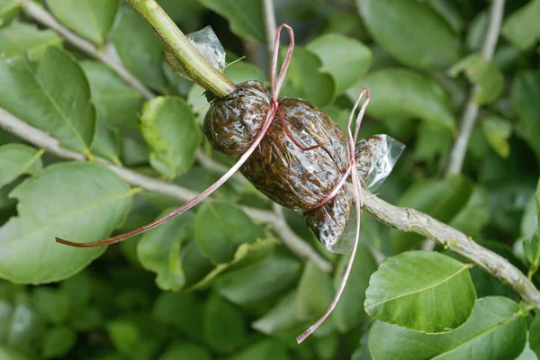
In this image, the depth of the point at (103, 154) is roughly 57 cm.
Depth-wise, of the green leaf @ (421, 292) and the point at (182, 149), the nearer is the green leaf @ (421, 292).
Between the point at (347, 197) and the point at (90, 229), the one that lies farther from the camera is the point at (90, 229).
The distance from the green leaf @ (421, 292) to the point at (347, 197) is 8 cm.
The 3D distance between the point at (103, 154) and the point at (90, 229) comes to 7 cm.
